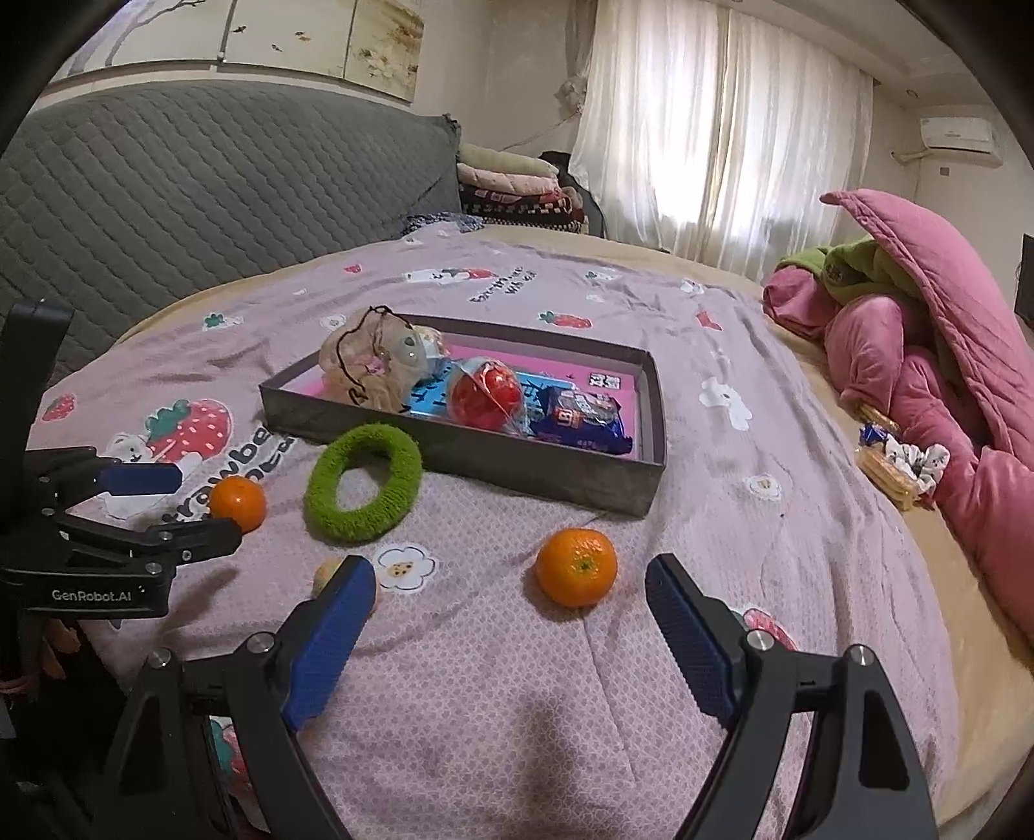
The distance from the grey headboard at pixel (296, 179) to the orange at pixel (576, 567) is one hundred fourteen centimetres.
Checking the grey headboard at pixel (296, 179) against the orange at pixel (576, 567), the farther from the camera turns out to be the grey headboard.
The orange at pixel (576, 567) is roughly four centimetres across.
